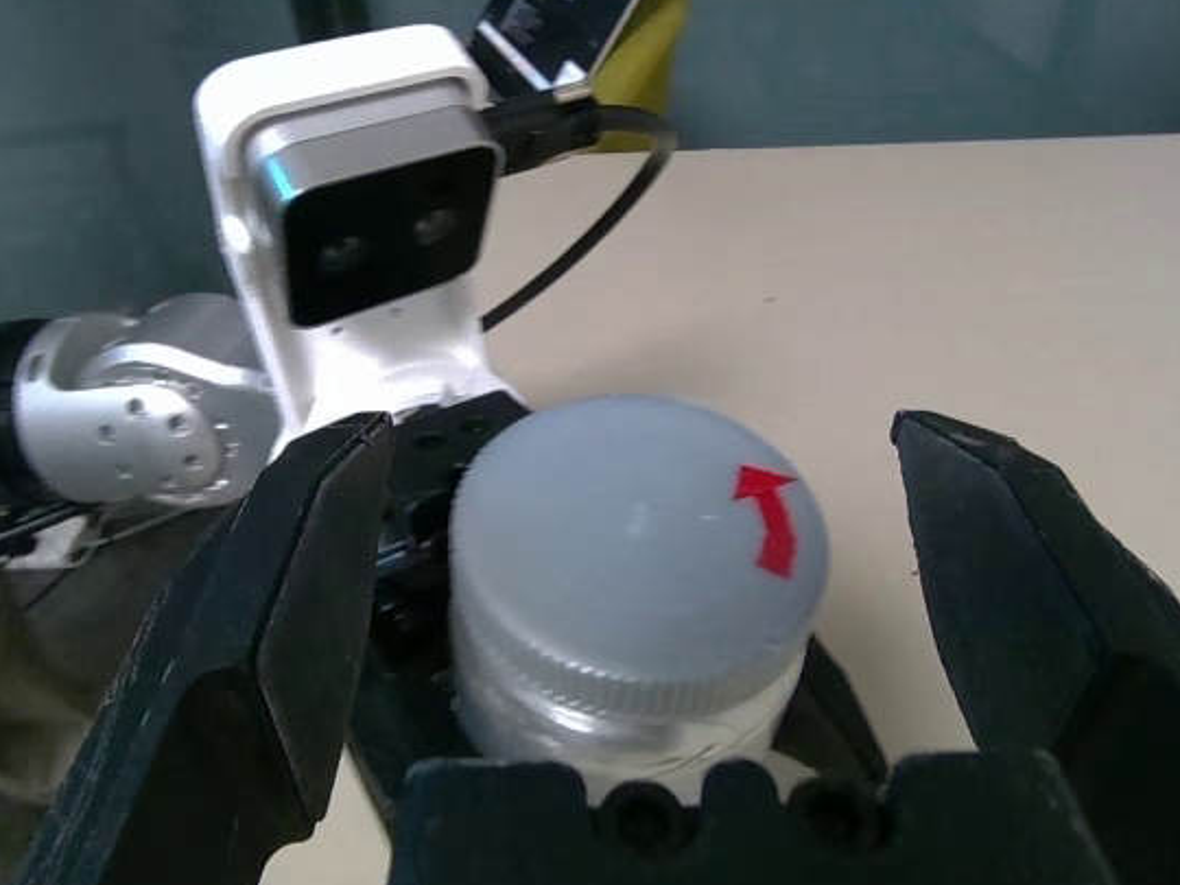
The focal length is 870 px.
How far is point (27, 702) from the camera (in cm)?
79.7
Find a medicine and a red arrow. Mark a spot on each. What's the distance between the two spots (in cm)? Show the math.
Medicine: pixel (639, 545), depth: about 11.7 cm
Red arrow: pixel (759, 486), depth: about 12.5 cm
Difference across the image: about 1.9 cm
Depth difference = 12.5 - 11.7 = 0.8 cm
Total distance = sqrt(difference across the image^2 + depth difference^2) = sqrt(1.9^2 + 0.8^2) = 2.1 cm
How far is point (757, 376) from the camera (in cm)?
41.0
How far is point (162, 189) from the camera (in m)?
1.016
